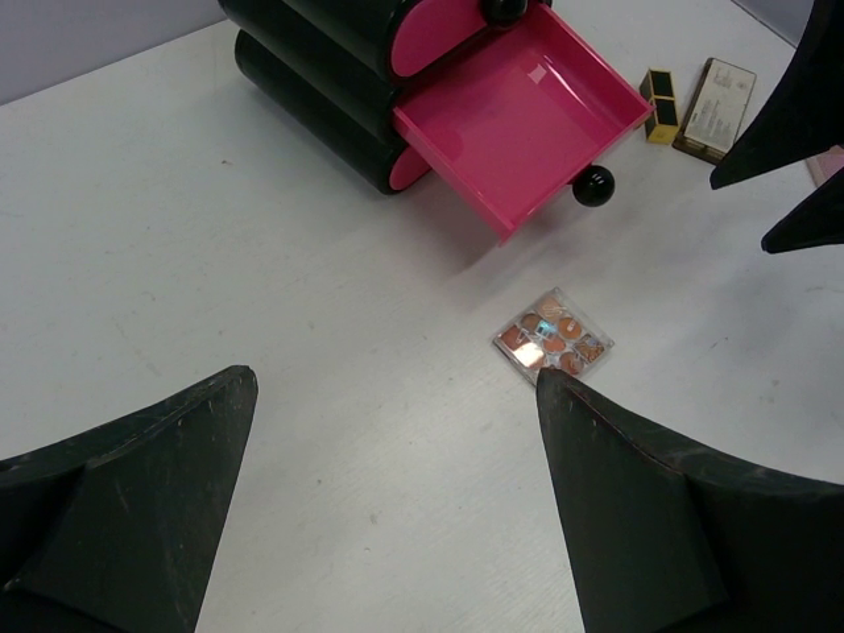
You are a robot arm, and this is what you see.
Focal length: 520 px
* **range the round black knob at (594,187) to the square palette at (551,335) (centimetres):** 11.5
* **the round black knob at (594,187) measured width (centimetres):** 3.0
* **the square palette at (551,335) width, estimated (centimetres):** 6.7
